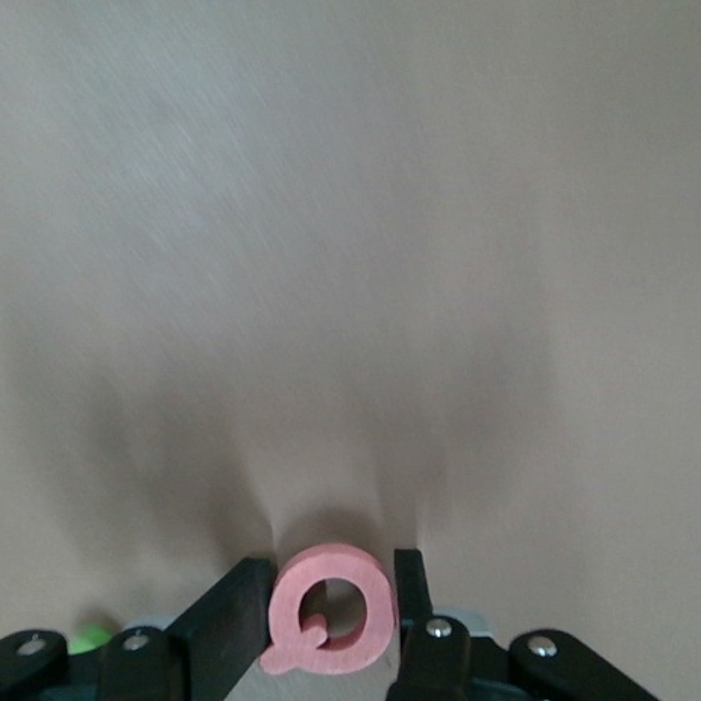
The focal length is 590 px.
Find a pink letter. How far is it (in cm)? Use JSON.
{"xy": [305, 645], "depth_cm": 14.5}
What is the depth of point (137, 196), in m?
0.15
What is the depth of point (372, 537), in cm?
16.3
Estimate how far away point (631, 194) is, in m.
0.17
